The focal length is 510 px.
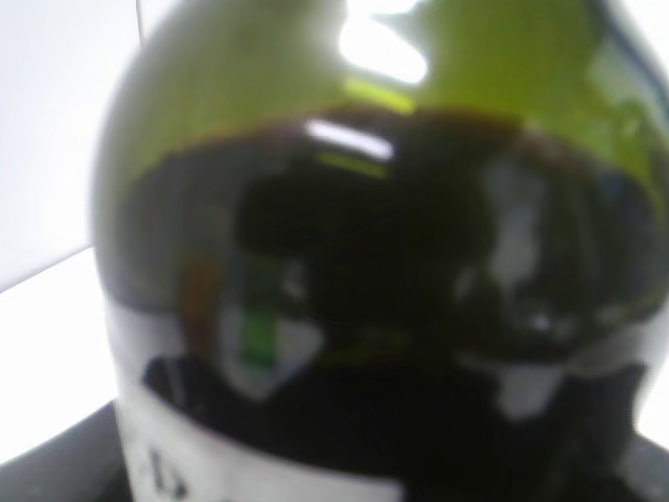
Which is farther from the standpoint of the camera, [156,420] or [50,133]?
[50,133]

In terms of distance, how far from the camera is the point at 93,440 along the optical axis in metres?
0.075

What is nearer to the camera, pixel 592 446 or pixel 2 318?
pixel 592 446

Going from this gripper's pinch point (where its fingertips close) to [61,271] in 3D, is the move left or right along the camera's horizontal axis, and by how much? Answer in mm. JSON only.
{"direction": "left", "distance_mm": 145}

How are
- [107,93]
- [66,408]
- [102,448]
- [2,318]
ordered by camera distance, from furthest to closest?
[107,93], [2,318], [66,408], [102,448]

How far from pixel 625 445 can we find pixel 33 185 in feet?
0.894

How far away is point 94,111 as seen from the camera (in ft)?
0.908

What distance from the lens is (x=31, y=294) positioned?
0.250m

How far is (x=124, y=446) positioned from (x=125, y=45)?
26.1 centimetres

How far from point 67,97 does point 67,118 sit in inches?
0.41

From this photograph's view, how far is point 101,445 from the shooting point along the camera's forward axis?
0.074 meters

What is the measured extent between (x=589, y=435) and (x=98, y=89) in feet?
0.912

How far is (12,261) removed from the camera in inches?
10.29

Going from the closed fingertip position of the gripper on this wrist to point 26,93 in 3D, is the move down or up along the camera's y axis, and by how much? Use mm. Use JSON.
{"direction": "up", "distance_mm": 99}

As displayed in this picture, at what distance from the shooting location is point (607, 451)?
0.074 meters

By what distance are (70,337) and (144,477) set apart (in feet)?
0.577

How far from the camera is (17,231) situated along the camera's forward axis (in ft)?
0.850

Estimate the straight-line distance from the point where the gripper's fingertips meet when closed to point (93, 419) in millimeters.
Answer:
56

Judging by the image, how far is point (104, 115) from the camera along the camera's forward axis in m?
0.285

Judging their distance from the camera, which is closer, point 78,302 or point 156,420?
point 156,420

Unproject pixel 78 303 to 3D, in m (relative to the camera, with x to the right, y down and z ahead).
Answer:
(-0.123, 0.032, 0.247)

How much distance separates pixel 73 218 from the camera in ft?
0.936

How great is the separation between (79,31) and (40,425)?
0.184 metres

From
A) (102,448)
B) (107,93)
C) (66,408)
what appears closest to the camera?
(102,448)

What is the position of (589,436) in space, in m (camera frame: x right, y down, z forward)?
(0.038, 0.030, 0.078)

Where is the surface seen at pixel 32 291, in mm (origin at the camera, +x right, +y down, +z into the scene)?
(-149, 27, 253)

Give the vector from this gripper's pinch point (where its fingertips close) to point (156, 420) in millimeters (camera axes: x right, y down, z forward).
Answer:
(-31, -3, -37)
